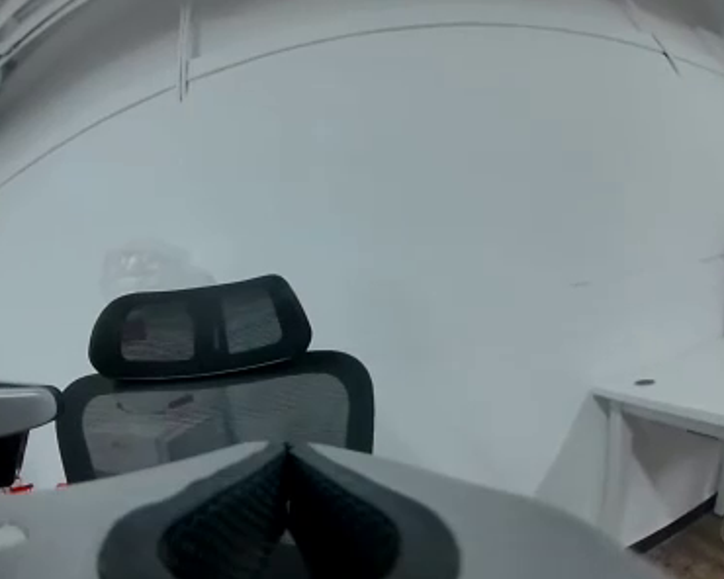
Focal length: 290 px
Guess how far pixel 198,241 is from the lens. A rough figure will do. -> Approx. 35 inches
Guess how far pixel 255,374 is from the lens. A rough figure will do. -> Approx. 18 inches
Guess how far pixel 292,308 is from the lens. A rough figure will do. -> Approx. 18 inches
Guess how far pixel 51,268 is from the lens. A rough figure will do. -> Approx. 33 inches
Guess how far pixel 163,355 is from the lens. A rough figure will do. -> Approx. 16 inches
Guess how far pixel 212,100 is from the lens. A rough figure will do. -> Approx. 38 inches
